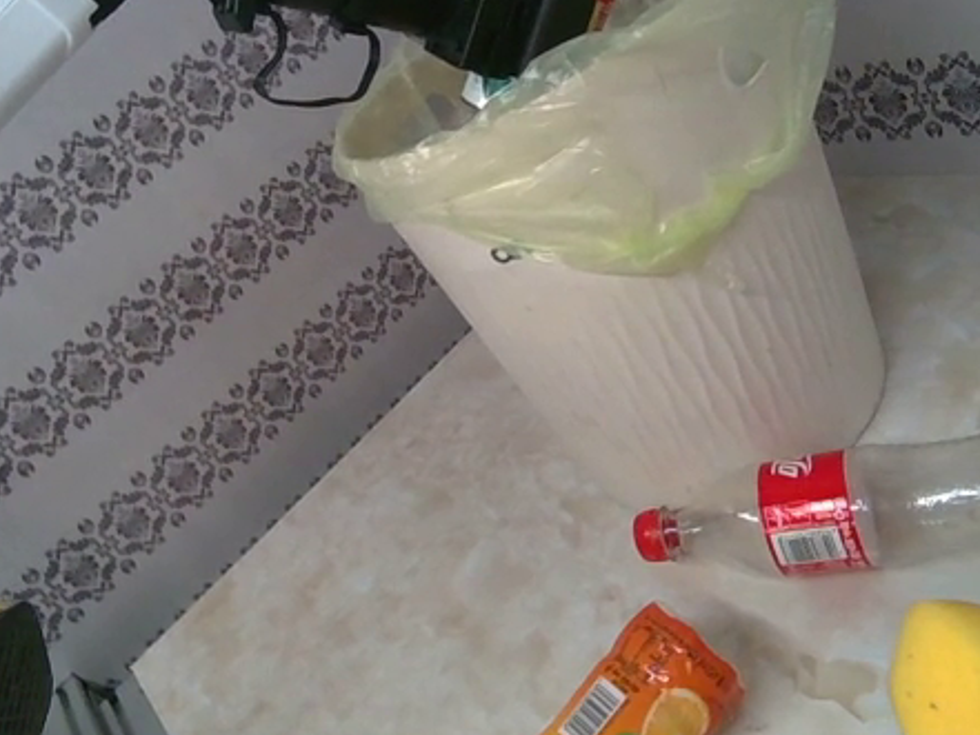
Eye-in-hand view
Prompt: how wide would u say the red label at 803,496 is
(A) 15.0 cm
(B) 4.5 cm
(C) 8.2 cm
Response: (B)

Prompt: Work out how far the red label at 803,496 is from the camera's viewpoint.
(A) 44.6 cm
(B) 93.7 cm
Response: (A)

